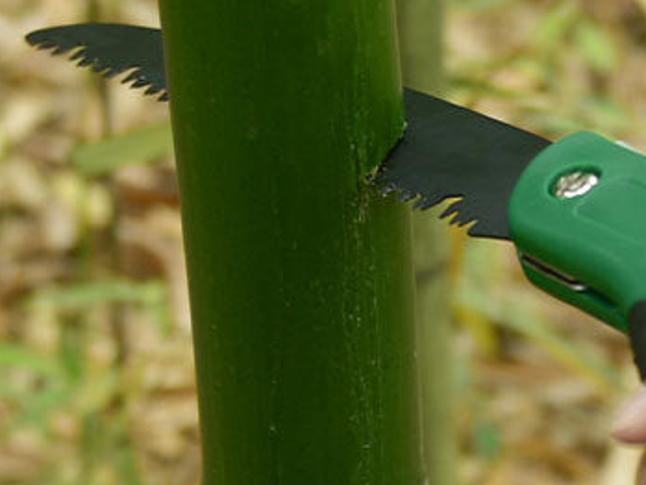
Q: How far is the bamboo culm seen at column 424, row 74 from me, looking through this camera? I need it in mm. Just the number.
A: 1100
Q: Estimate the distance that separates the green bamboo stalk seen at column 291, row 187 and the saw blade seen at column 411, row 163. I need it in mm. Just the number.
A: 43
Q: How far into the scene is the green bamboo stalk seen at column 291, row 187, counting from the camera? I need it in mm. Just the number.
A: 911
Q: From where this photo was taken, how far away is the saw blade seen at column 411, row 163? I need it in mm. Just the number.
A: 929
